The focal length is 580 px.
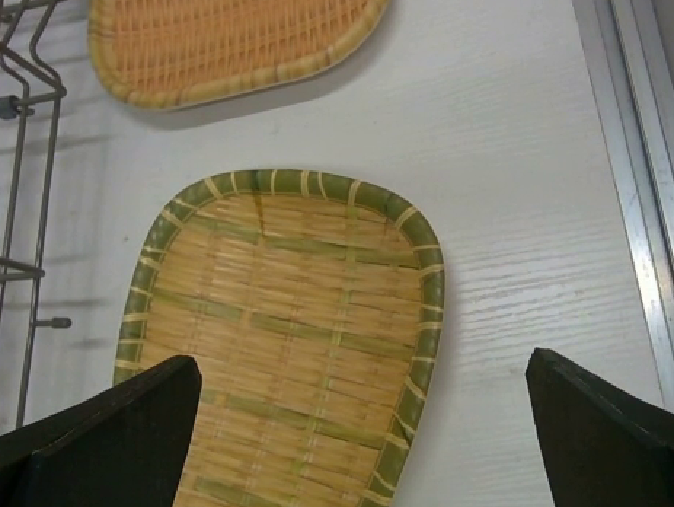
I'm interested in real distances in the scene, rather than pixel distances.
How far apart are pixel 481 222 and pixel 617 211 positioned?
0.07m

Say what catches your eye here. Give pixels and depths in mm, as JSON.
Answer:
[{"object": "metal rail", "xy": [657, 200], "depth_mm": 285}, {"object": "green-rimmed plate", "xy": [286, 404], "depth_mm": 294}, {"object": "orange plate", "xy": [235, 10], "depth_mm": 375}]

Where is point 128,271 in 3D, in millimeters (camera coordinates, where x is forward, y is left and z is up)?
(356, 125, -11)

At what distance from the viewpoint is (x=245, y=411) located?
11.73 inches

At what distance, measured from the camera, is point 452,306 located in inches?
11.50

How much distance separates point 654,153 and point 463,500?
0.661 feet

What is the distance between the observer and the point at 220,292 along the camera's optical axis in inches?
12.53

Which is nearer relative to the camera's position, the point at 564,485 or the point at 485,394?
the point at 564,485

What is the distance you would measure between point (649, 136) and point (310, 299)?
0.648ft

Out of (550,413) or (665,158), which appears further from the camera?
(665,158)

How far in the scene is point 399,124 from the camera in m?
0.33

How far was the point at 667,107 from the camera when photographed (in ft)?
0.97

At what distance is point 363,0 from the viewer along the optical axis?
33.5cm

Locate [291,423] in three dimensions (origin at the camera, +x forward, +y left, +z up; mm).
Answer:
(288, 23, -86)

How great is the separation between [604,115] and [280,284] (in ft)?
0.64

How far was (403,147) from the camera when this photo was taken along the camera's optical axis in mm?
323

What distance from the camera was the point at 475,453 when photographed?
26.9 cm

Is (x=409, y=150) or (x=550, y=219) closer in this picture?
(x=550, y=219)
